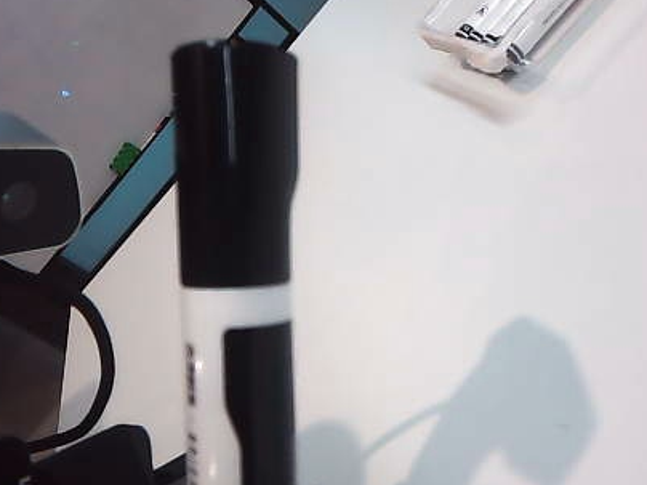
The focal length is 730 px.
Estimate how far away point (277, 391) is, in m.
0.092
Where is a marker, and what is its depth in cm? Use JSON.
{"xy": [236, 149], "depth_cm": 8.2}
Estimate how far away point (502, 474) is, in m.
0.236
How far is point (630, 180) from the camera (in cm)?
27.0
